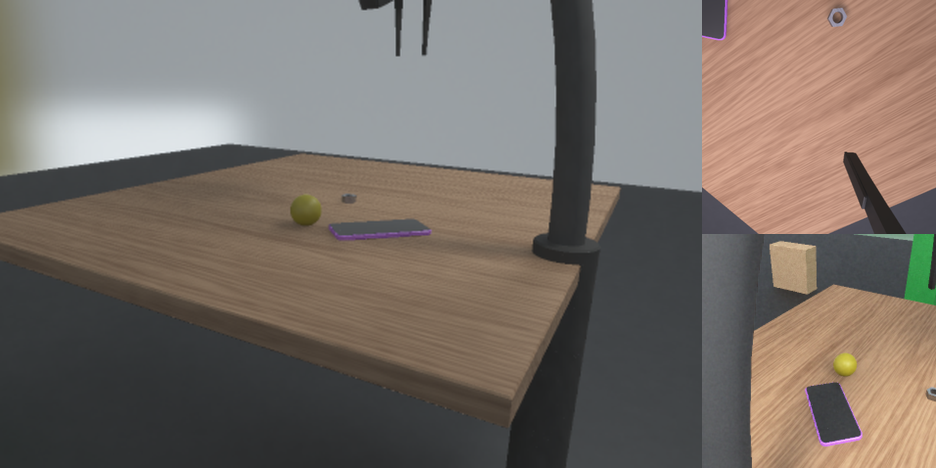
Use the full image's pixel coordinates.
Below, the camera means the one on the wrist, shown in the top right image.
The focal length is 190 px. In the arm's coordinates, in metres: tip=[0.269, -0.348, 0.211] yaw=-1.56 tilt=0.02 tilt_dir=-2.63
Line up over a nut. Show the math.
Nut: at (842, 15)
Going straight down, the gripper lands at: (781, 61)
Offset right in the image ~ 0.098 m
Offset up in the image ~ 0.075 m
Image right, in the arm's axes = (cos(yaw), sin(yaw)) = (cos(-1.56), sin(-1.56)) = (0.011, -1.000)
Image up, in the arm's axes = (-sin(yaw), cos(yaw)) = (1.000, 0.011)
Move = offset right * image right + offset up * image up = 0.098 * (0.011, -1.000) + 0.075 * (1.000, 0.011) = (0.076, -0.097) m
New position = tip + move = (0.269, -0.348) + (0.076, -0.097) = (0.345, -0.445) m
Distance to move = sqrt(0.076**2 + (-0.097)**2) = 0.123 m
Already lined up (within 0.02 m)? 0.123 >= 0.02, so no
